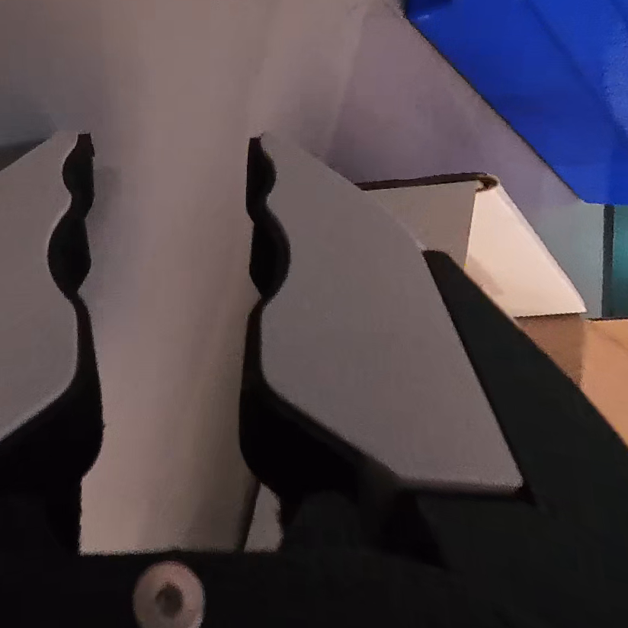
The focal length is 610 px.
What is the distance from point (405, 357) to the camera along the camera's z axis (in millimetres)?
84

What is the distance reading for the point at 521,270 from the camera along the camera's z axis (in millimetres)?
246

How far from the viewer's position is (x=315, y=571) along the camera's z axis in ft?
0.195

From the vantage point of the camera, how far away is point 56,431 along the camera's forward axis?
0.230 ft

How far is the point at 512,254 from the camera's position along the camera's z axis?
23.4 centimetres

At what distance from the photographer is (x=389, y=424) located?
0.077 metres

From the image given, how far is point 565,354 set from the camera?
0.901 ft

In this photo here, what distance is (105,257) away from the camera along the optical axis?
14.8cm

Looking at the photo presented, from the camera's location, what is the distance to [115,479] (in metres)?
0.157
